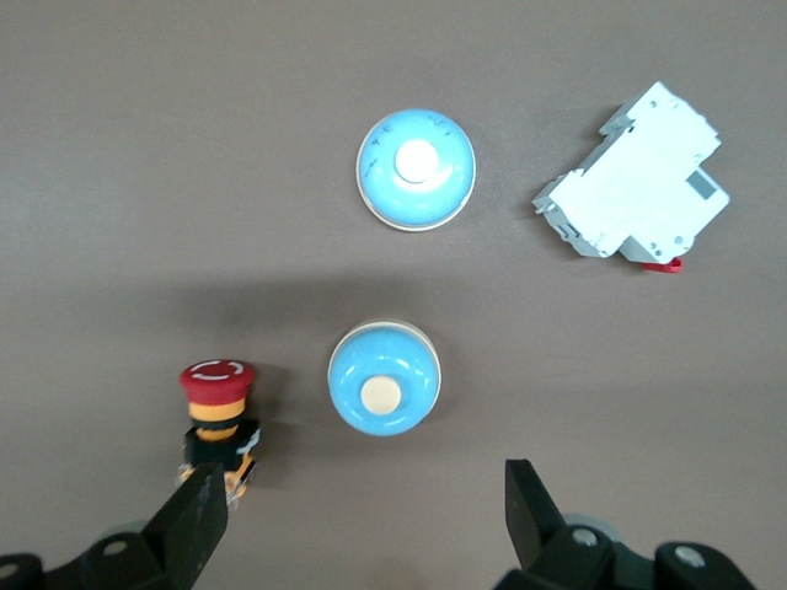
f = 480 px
the red push-button at (218, 418) along-axis offset from fingertips (centimeters) ... 8.8
the red push-button at (218, 418) sideways correction (centimeters; positive means right) ... -8.3
